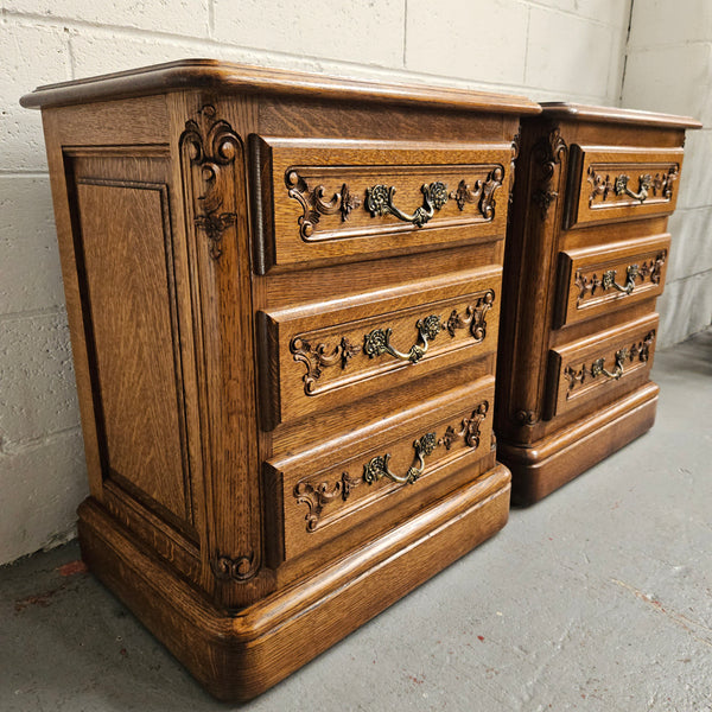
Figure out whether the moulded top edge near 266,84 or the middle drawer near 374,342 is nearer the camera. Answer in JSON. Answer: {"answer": "moulded top edge"}
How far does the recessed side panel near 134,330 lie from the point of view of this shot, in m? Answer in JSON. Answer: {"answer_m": 1.146}
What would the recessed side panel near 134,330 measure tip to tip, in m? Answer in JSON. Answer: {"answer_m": 0.424}
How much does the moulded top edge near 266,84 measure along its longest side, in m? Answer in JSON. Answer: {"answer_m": 0.527}
